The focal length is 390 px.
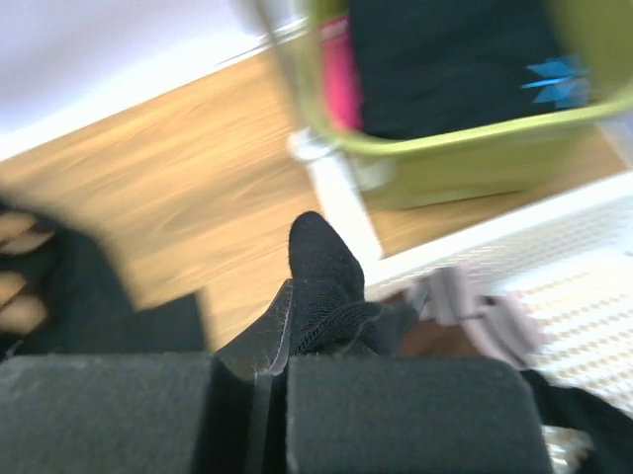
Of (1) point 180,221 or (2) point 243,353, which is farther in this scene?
(1) point 180,221

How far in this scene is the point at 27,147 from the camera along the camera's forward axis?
63.2 cm

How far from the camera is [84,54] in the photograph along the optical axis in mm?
555

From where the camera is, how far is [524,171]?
371 millimetres

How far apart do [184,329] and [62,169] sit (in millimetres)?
353

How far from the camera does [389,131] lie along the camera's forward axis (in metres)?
0.38

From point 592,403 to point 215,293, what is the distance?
0.40m

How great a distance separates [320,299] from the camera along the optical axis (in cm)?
12.0

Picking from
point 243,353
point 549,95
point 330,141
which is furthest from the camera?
point 549,95

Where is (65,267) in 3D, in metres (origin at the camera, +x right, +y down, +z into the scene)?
(-0.329, 0.036, 0.499)

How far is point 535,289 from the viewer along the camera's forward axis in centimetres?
39.1

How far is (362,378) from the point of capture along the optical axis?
3.2 cm

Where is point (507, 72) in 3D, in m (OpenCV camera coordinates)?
(0.185, -0.163, 0.376)

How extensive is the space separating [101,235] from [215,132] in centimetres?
21.5

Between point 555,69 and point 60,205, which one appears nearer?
point 555,69

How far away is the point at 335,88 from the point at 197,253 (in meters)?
0.26

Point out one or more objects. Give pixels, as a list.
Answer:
- black sock (320, 267)

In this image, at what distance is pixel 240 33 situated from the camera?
1.938ft
